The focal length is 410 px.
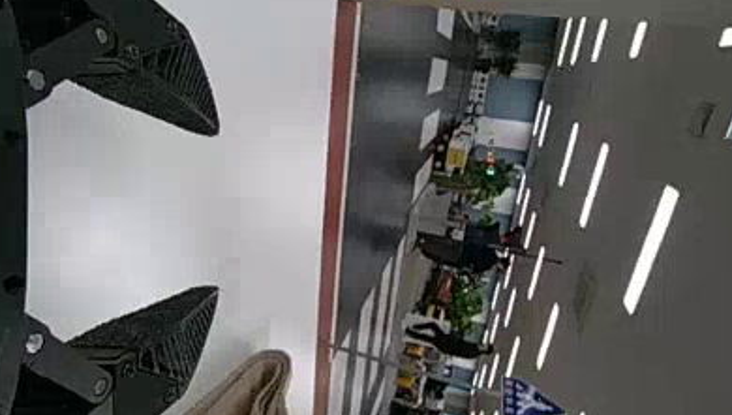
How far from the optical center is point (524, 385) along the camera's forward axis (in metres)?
3.279

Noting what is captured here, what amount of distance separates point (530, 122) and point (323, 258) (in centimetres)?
1054.6

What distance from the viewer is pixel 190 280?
0.344m

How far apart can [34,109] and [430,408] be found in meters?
9.290

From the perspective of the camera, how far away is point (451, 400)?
8.940 m

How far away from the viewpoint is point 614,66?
244.23 inches

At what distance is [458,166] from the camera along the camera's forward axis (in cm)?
876.8

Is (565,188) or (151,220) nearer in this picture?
(151,220)

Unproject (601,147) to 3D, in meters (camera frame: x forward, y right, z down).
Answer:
(5.959, 3.483, -0.888)

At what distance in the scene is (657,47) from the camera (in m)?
4.650

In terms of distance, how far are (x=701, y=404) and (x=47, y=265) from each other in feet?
12.266

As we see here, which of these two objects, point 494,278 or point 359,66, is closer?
point 359,66

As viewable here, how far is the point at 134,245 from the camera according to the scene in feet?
0.910

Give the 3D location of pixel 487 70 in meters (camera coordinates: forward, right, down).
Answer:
(12.044, 3.595, -4.069)

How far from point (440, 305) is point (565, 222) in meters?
3.942

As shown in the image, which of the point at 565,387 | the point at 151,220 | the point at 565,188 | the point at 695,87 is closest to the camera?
the point at 151,220

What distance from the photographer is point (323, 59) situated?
0.514 meters

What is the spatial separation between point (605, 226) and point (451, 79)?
471.0 cm

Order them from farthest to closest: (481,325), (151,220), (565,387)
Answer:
(481,325) > (565,387) > (151,220)

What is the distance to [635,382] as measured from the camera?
11.945 ft

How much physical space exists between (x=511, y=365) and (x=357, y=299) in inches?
210.05

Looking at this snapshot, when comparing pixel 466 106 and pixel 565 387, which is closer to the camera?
pixel 565 387

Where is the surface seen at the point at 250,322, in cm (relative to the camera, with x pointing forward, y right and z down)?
(46.1, -13.1, 13.0)
